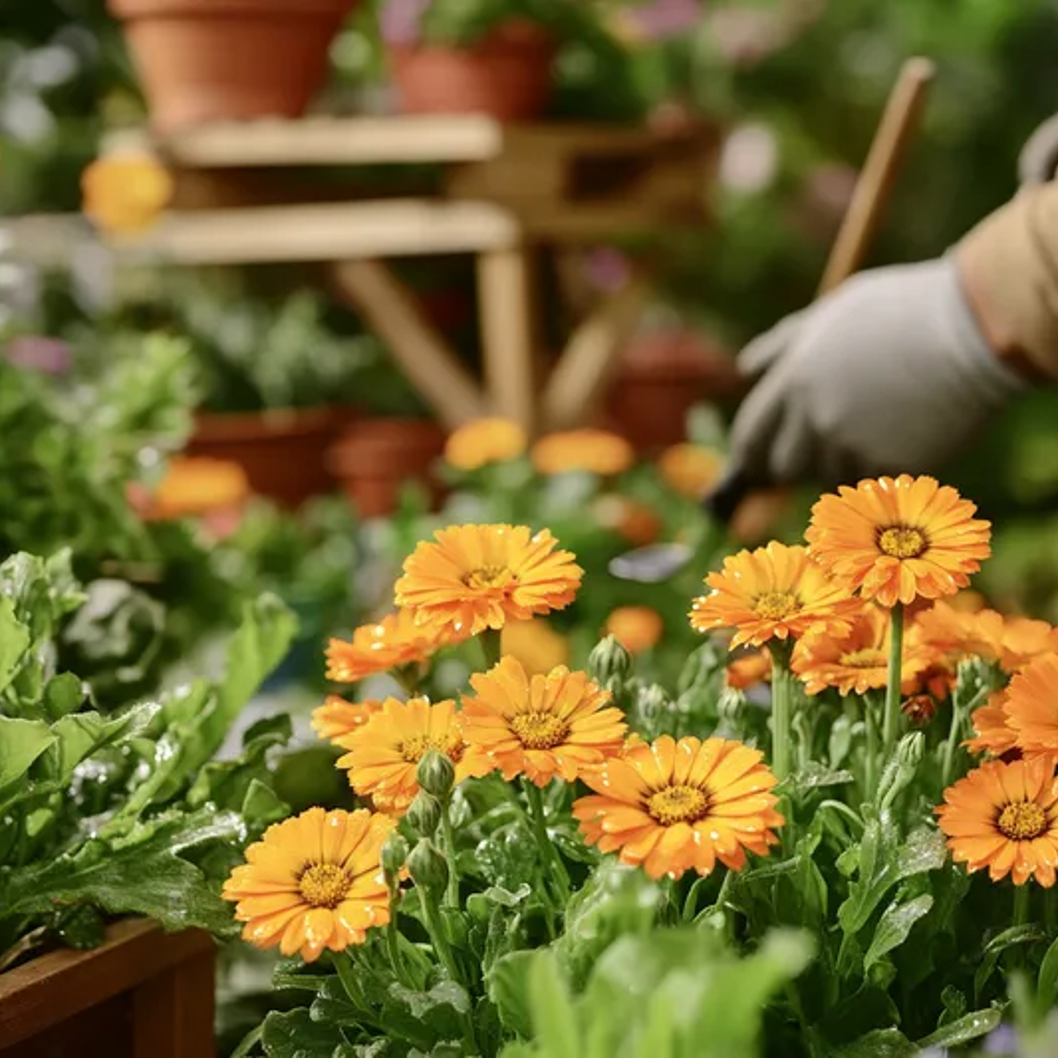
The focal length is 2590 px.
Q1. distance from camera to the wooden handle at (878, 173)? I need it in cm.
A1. 174.5 centimetres

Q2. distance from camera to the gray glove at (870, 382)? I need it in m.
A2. 1.672 metres

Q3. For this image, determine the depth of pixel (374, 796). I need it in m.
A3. 1.187 metres

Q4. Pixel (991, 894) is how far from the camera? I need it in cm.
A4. 123.6 centimetres

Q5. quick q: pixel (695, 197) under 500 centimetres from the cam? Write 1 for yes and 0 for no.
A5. 1

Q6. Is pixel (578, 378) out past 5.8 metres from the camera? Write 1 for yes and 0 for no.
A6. 0

